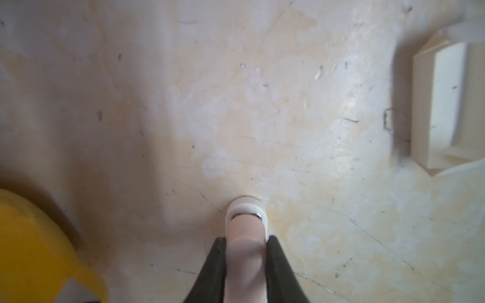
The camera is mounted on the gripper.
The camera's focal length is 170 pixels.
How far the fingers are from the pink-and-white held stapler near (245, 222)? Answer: 0.015 metres
